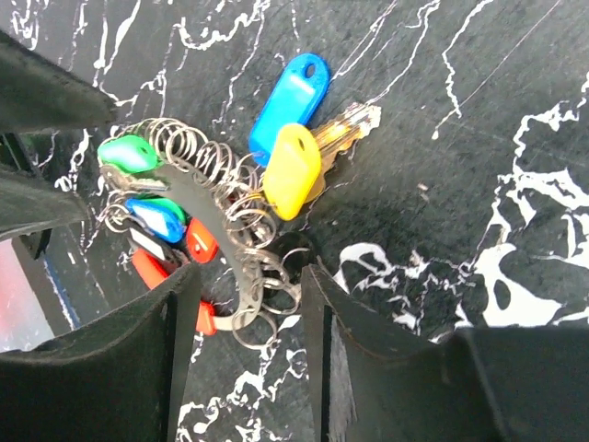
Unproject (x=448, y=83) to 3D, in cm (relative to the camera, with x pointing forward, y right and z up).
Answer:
(13.1, 4.9, 4.4)

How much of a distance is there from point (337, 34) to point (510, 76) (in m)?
0.062

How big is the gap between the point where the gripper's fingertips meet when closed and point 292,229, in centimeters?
3.7

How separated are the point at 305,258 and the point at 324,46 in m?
0.087

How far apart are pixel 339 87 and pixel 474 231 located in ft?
0.234

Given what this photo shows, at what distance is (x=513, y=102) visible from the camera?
0.398 feet

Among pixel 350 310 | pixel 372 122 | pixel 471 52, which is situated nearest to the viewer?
pixel 350 310

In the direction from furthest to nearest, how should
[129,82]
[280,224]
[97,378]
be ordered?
1. [129,82]
2. [280,224]
3. [97,378]

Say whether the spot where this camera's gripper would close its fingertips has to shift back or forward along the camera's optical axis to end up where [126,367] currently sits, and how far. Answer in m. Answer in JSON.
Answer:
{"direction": "back", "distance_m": 0.079}

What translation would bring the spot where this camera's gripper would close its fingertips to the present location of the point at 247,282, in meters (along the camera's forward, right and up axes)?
(0.044, -0.006, -0.010)

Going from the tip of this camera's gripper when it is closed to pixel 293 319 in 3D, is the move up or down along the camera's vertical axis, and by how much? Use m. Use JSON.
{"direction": "down", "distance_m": 0.027}

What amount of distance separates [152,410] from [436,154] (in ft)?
0.373

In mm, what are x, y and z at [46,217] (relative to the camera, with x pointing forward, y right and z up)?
(140, -91, 1)

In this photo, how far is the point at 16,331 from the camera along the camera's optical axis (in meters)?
0.462

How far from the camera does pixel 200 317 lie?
222 mm

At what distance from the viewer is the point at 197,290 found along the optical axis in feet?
0.459

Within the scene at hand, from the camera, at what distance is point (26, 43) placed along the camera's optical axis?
0.310 metres

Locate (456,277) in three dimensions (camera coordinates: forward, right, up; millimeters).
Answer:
(140, 55, -19)

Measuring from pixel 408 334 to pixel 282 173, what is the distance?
87 mm

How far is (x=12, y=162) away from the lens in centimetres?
35.2

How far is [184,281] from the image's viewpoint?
12.0 cm

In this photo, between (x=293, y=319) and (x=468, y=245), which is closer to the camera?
(x=468, y=245)

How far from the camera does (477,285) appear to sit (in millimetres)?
136

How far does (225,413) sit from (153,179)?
0.143 metres

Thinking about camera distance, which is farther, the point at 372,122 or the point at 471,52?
the point at 372,122

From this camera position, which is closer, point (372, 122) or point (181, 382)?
point (181, 382)

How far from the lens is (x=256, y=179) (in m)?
0.183
